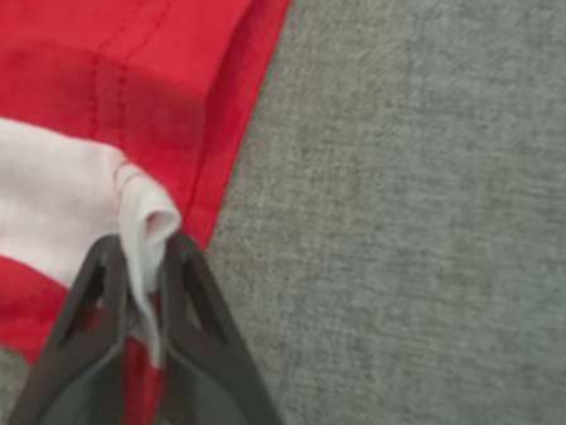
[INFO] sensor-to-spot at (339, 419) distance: 9.2 centimeters
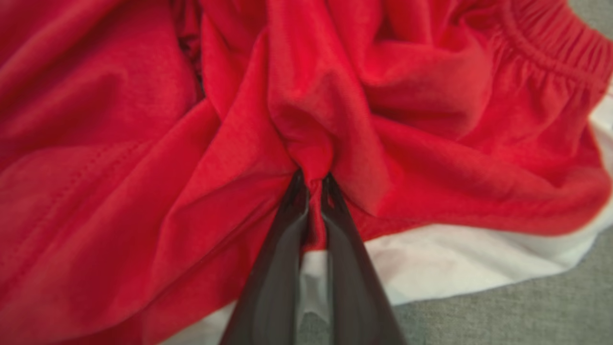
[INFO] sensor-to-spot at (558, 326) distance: 10.0 centimeters
